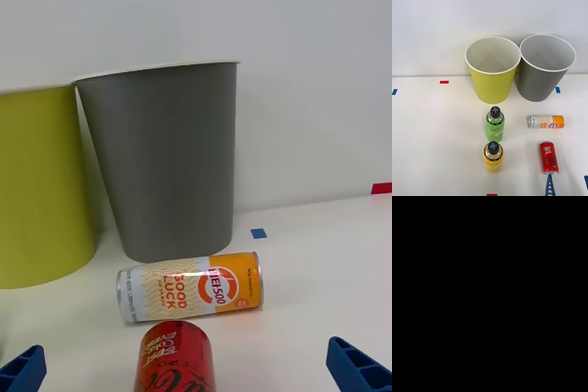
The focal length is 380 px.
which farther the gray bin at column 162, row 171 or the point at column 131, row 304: The gray bin at column 162, row 171.
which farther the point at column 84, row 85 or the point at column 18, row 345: The point at column 84, row 85.
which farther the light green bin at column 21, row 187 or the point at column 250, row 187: The point at column 250, row 187.
